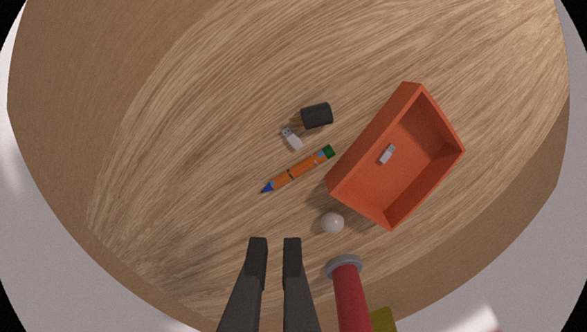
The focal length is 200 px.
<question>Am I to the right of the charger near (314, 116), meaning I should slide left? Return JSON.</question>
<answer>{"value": false}</answer>
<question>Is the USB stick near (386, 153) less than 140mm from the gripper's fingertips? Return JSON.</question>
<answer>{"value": false}</answer>
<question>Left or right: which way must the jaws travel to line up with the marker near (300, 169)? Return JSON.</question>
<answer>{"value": "right"}</answer>
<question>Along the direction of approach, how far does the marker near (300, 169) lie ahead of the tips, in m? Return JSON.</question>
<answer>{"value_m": 0.172}</answer>
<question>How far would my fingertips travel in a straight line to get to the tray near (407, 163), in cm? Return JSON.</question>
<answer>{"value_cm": 28.0}</answer>
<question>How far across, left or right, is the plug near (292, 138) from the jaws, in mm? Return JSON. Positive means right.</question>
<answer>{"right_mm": 11}</answer>
